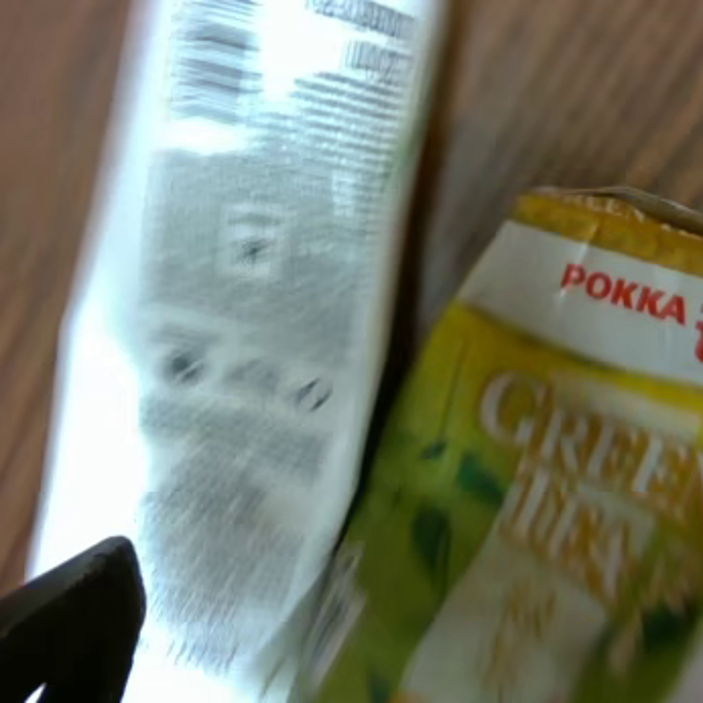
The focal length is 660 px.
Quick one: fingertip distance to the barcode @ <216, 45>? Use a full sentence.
Measured at the fingertips, my distance to the barcode @ <216, 45> is 3.4 inches.

